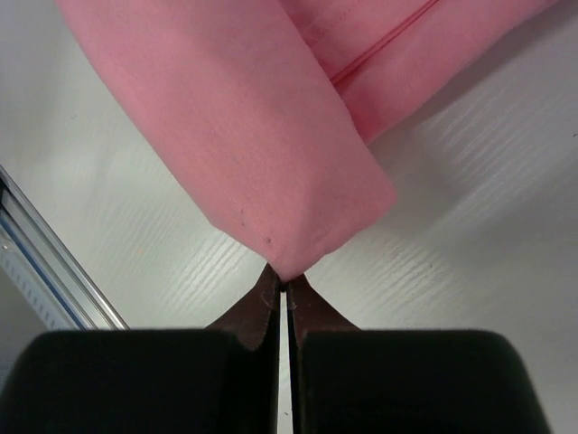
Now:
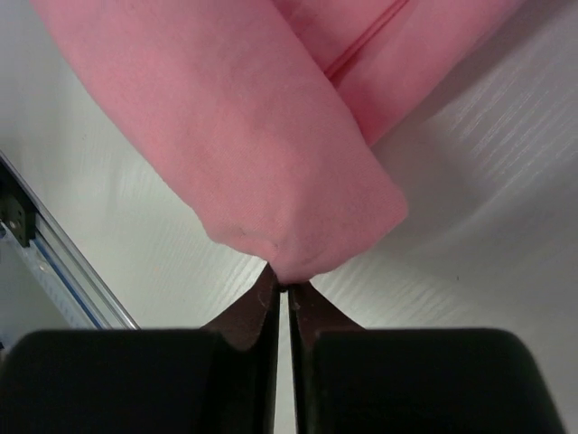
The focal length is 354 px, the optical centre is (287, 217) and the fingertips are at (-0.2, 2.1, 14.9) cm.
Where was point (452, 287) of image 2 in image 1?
[426, 274]
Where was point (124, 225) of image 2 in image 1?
[109, 206]
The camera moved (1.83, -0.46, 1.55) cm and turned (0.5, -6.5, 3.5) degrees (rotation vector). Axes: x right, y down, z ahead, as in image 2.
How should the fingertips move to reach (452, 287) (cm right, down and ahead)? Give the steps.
Match in image 1: (426, 274)
Lens distortion: small
With the camera's turn undone = (426, 274) rotated by (-0.5, 6.5, -3.5) degrees = (479, 270)
Disparity in x = 479 − 452 = 27 px
Pixels from centre = 479 − 287 = 192 px
Depth = (focal length × move right − pixels from centre × move ahead) / disparity = (354 × 1.83 − 192 × 1.55) / 27 = (647.82 − 297.6) / 27 = 350.22 / 27 = 13.0 cm
Right of the camera = (x − centre x) × depth / focal length = (452 − 287) × 13.0 / 354 = 6.1 cm
Down from the camera = (y − centre y) × depth / focal length = (287 − 217) × 13.0 / 354 = 2.6 cm
From the fingertips = (right, down, depth) − fingertips = (6.1, 2.6, 13.0) − (-0.2, 2.1, 14.9) = (6.3, 0.5, -1.9) cm
Between the fingers? no
